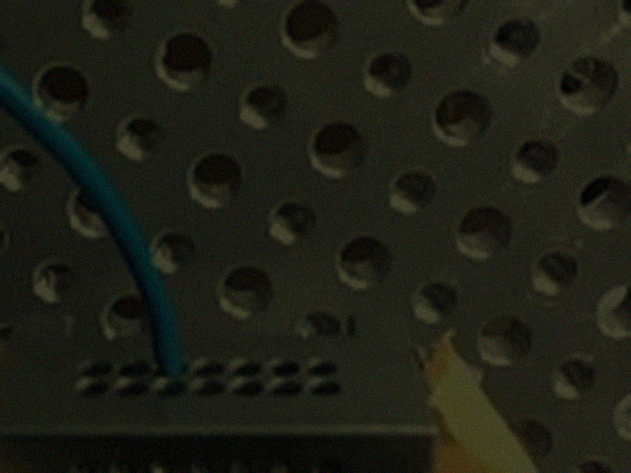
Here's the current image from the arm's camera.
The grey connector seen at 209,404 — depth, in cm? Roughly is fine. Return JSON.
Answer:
{"result_cm": 12}
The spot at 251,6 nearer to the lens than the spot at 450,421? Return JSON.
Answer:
{"result": false}
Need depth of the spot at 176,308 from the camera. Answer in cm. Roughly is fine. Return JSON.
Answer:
{"result_cm": 21}
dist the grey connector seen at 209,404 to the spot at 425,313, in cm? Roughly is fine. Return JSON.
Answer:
{"result_cm": 10}
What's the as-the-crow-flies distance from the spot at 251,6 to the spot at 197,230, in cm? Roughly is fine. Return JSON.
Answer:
{"result_cm": 4}
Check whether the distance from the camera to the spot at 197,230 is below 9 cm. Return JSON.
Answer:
{"result": false}
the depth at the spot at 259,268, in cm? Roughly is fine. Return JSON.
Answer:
{"result_cm": 21}
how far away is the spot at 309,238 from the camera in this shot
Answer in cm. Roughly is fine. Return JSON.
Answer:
{"result_cm": 21}
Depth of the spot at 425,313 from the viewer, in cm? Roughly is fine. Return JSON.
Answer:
{"result_cm": 21}
